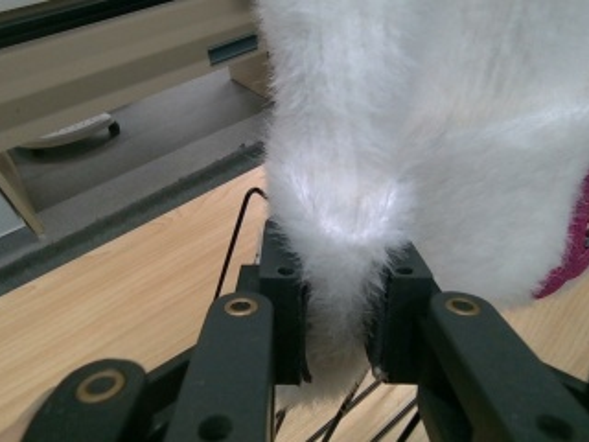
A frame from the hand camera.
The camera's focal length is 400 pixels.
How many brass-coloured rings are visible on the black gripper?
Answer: Three brass-coloured rings are visible on the gripper.
am i right that the point at (188, 41) is further from camera than the point at (247, 310)
Reply YES or NO.
Answer: YES
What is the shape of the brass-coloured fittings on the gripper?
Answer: The brass-coloured fittings are ring-shaped.
Could you estimate how far the point at (497, 76) is from the camera?
Answer: 96 millimetres
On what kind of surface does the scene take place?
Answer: A light wood-grain tabletop.
Can you see whether the spot at (413, 139) or the point at (94, 236) is farther from the camera?
Answer: the point at (94, 236)
